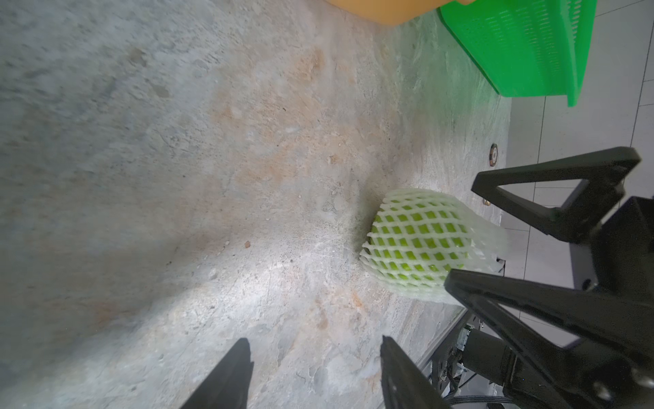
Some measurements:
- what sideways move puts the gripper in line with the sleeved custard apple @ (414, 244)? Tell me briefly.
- Just about 7.3 cm to the right.
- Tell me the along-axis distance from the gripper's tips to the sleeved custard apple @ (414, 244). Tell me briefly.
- 8.1 cm or so.
